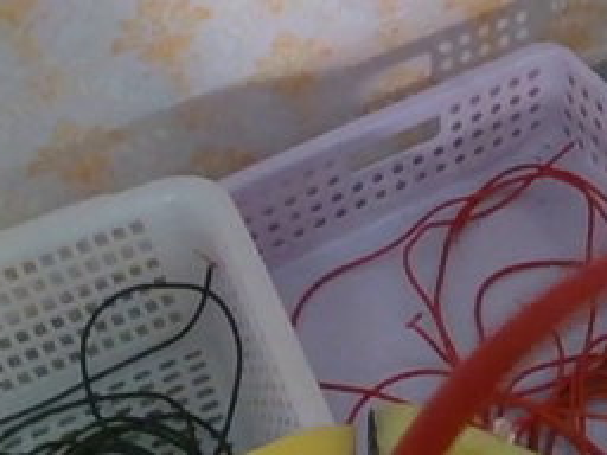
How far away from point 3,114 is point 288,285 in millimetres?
199

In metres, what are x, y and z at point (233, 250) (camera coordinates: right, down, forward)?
(-0.036, 0.011, 0.499)

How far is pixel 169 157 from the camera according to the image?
0.606 metres

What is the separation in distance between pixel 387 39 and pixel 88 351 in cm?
27.1

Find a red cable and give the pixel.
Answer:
(556,306)

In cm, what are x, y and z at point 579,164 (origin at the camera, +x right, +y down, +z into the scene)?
(18.6, -4.2, 61.5)

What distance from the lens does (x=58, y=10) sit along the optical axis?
504mm

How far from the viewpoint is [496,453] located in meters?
0.083

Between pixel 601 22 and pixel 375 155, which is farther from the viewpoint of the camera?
pixel 601 22

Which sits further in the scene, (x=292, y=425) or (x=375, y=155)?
(x=375, y=155)

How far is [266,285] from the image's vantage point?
1.569 feet

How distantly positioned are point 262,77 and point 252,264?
0.496 feet

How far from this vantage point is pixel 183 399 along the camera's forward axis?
1.836 ft

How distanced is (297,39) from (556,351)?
244 mm

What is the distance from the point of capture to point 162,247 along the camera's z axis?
54.8 cm

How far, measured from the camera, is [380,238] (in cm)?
61.2

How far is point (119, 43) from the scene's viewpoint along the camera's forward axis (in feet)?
1.748

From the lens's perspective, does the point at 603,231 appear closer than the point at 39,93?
No
